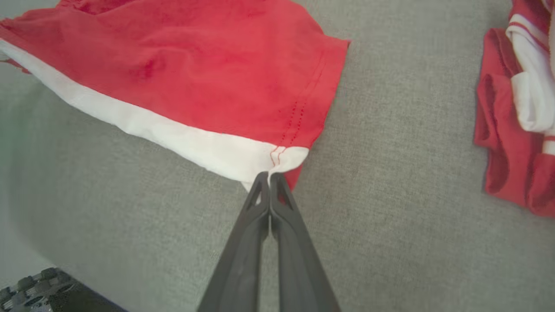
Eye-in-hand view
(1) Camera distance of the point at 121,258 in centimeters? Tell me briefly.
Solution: 16.6 cm, roughly.
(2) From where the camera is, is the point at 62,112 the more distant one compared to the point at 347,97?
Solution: yes
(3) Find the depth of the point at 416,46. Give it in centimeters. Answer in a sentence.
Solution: The point at 416,46 sits about 17.3 cm away.
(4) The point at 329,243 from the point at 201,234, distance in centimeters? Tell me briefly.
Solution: Just about 9.3 cm.
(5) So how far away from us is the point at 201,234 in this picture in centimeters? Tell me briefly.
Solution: About 15.8 cm.
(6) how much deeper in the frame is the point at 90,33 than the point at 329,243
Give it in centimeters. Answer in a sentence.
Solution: Depth difference is 4.7 cm.
